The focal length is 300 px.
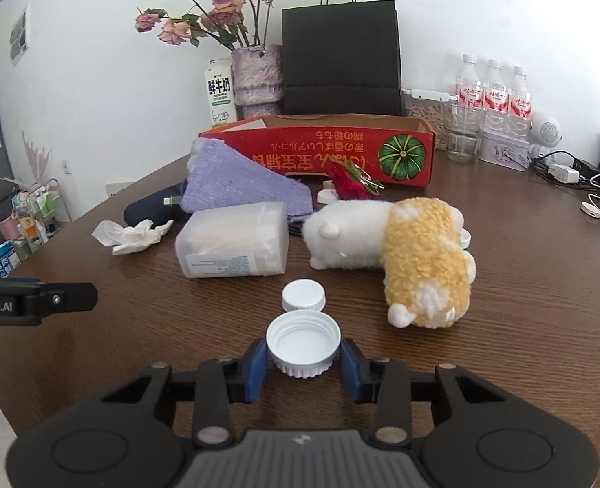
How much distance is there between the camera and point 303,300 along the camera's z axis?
0.649 feet

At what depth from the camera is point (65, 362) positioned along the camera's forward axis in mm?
166

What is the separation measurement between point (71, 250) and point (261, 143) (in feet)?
0.978

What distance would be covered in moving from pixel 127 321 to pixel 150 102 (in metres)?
0.966

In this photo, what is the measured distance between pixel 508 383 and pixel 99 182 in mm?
1565

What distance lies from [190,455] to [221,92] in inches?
31.33

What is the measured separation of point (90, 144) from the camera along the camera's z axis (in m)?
1.100

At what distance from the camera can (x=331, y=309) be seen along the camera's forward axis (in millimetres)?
202

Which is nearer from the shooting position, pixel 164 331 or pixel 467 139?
pixel 164 331

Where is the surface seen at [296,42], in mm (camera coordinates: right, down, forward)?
(-9, -443, 559)

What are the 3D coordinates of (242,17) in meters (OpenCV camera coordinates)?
(-0.125, -0.498, 0.516)

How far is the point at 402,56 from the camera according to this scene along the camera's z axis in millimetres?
584

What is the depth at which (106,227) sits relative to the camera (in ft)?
0.934

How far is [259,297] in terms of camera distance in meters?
0.219

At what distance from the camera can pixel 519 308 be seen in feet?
0.597

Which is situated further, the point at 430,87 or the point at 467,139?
the point at 430,87

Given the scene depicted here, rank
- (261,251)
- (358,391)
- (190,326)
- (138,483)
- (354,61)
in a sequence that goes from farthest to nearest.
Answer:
(354,61) → (261,251) → (190,326) → (358,391) → (138,483)

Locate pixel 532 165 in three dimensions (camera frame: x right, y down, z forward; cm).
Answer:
(48.6, -17.9, 48.5)

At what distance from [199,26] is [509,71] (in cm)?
73.3

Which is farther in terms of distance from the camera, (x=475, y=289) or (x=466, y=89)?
(x=466, y=89)

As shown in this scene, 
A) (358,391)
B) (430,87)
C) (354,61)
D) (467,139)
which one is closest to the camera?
(358,391)

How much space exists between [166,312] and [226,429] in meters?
0.177

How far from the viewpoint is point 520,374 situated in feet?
0.444
